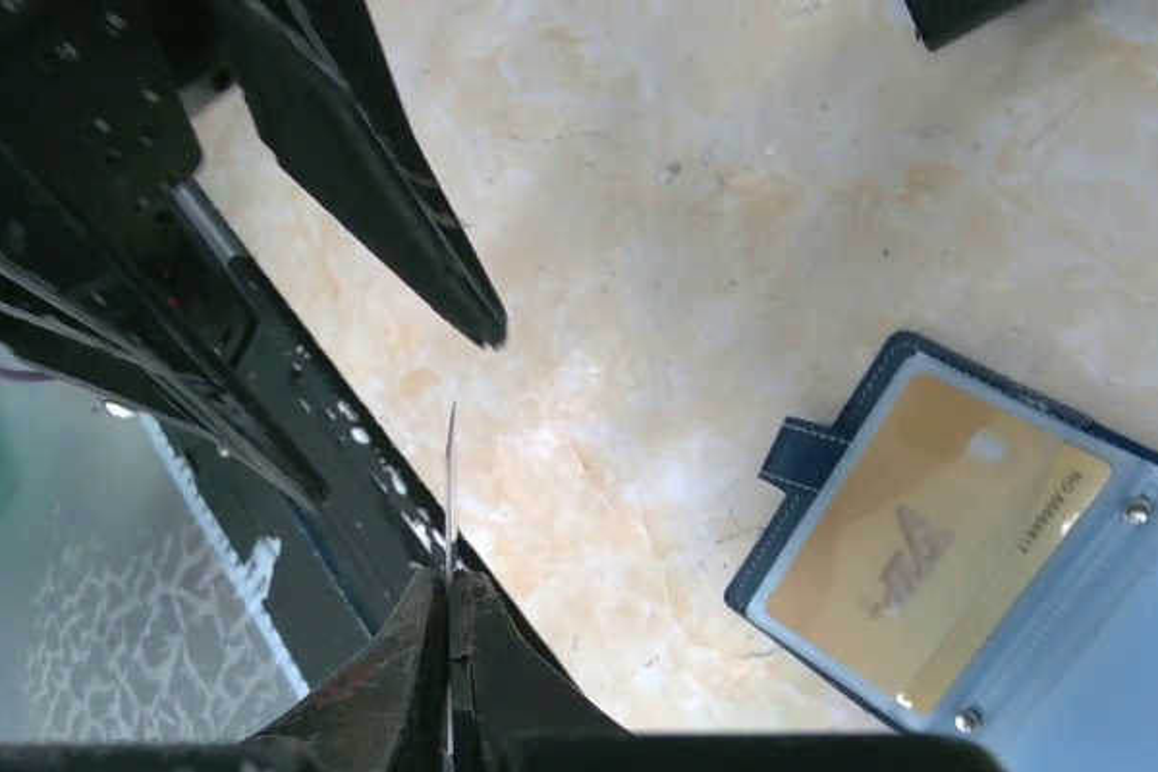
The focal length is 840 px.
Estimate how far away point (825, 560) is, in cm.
25.2
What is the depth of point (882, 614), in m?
0.24
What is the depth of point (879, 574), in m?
0.24
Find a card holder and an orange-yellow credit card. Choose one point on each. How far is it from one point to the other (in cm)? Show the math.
Card holder: pixel (1116, 635), depth ≈ 21.1 cm
Orange-yellow credit card: pixel (962, 500), depth ≈ 23.0 cm
Difference in the image plane ≈ 4.5 cm
Depth difference = 23.0 - 21.1 = 1.9 cm
Straight-line distance = sqrt(difference in the image plane^2 + depth difference^2) = sqrt(4.5^2 + 1.9^2) = 4.9 cm
